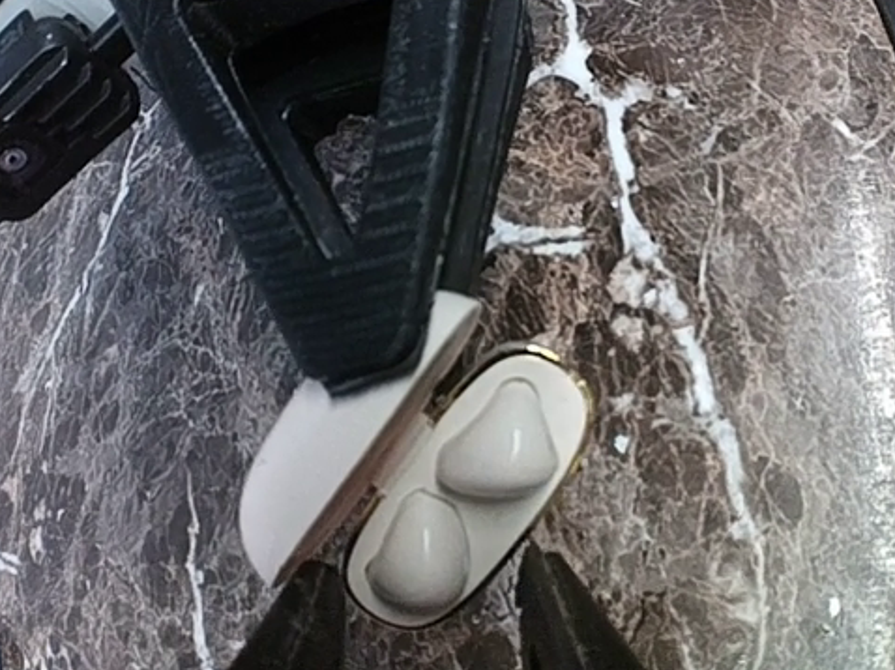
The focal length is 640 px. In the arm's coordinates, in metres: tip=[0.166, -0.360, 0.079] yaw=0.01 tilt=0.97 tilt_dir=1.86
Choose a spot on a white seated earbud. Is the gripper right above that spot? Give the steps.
White seated earbud: pixel (500, 457)
Where the gripper would land: (432, 583)
Offset right in the picture ≈ 0.015 m
Offset up in the picture ≈ 0.018 m
Picture right, in the arm's axes = (cos(yaw), sin(yaw)) = (cos(0.01), sin(0.01)) = (1.000, 0.010)
Picture up, in the arm's axes = (-sin(yaw), cos(yaw)) = (-0.010, 1.000)
Move = offset right × picture right + offset up × picture up = 0.015 × (1.000, 0.010) + 0.018 × (-0.010, 1.000) = (0.015, 0.018) m
New position = tip + move = (0.166, -0.360) + (0.015, 0.018) = (0.181, -0.342) m
Distance to move = √(0.015² + 0.018²) = 0.023 m
Lined up (within 0.02 m)? 0.023 ≥ 0.02, so no
